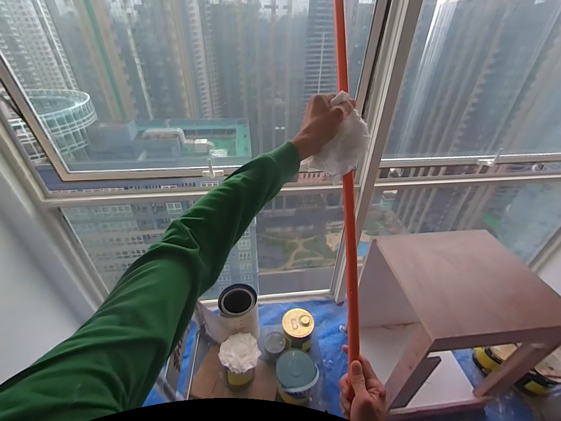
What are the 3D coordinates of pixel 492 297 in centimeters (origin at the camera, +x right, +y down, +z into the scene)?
(79.5, 32.8, 100.9)

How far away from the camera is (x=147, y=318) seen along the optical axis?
0.255 m

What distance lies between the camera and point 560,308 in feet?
3.312

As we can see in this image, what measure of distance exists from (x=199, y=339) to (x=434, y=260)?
4.177 ft

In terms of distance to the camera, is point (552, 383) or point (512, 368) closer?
point (512, 368)

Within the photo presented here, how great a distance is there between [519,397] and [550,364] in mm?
269

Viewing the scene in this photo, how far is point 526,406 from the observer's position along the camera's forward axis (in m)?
1.441

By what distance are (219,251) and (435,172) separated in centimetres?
177.1

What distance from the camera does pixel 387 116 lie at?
44.32 inches

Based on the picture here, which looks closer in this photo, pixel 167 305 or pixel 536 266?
pixel 167 305

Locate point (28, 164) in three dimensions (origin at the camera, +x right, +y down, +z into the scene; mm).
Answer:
(-1079, -198, 1151)

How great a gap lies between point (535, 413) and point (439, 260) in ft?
3.549

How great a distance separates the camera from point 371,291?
1.800 meters

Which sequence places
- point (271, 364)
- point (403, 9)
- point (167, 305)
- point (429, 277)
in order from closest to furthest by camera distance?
point (167, 305) → point (403, 9) → point (429, 277) → point (271, 364)

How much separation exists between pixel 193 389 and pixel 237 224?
1.307 metres

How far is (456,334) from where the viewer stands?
90.9cm

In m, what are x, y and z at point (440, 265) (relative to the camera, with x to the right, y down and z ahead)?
(0.692, 0.240, 1.164)

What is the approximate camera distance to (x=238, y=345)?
127.6 cm

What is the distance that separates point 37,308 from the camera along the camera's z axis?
1.526m

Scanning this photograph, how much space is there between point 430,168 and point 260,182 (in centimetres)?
170.8

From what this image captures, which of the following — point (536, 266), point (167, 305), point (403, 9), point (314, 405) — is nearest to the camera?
point (167, 305)

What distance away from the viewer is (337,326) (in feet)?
5.842

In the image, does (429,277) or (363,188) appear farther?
(363,188)
